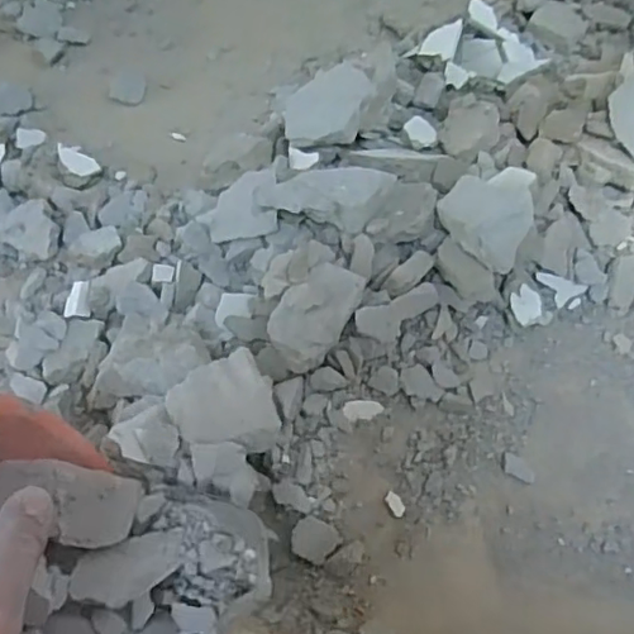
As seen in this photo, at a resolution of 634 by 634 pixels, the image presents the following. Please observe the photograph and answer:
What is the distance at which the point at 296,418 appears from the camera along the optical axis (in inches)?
22.91

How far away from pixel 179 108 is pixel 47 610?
56.1 cm

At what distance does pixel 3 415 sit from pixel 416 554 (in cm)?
30.8

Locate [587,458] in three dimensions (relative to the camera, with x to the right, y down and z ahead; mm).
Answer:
(214, 112, 569)

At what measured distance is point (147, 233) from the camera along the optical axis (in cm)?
68.6

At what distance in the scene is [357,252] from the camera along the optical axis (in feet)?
2.069

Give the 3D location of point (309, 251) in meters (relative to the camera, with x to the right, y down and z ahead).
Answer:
(-0.007, -0.057, 0.619)

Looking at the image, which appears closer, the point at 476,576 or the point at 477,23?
the point at 476,576

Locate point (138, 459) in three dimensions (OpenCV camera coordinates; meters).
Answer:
(-0.128, 0.102, 0.515)

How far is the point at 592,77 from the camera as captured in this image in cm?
73.0

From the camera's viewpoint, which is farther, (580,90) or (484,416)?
(580,90)

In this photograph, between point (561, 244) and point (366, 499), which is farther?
point (561, 244)

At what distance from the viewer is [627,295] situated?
639mm

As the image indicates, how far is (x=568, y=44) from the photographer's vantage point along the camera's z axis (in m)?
0.799

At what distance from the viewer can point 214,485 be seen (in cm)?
50.7

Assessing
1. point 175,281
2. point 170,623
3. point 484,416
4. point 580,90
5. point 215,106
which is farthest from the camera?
point 215,106

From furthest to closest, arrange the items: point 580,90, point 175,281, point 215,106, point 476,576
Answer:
1. point 215,106
2. point 580,90
3. point 175,281
4. point 476,576

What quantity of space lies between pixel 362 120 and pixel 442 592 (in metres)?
0.433

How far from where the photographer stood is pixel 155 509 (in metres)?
0.489

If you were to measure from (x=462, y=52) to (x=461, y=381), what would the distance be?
0.378 metres

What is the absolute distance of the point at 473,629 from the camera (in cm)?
50.9

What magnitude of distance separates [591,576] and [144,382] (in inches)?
14.52

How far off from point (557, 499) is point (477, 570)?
0.085 metres
